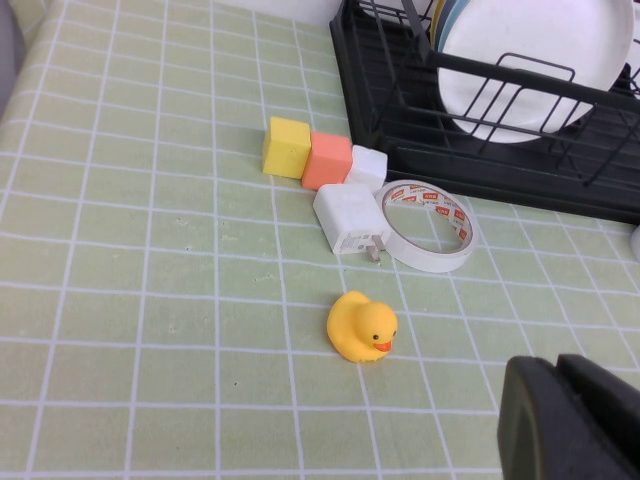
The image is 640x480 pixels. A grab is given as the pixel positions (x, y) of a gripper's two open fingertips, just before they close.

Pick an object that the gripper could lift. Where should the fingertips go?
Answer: [[336, 293], [381, 374]]

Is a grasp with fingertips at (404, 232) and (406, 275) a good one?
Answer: Yes

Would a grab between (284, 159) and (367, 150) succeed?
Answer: No

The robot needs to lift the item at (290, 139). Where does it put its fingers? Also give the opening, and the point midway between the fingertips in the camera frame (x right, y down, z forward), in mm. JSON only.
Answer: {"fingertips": [[305, 212], [398, 209]], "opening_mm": 88, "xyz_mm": [31, -32, 506]}

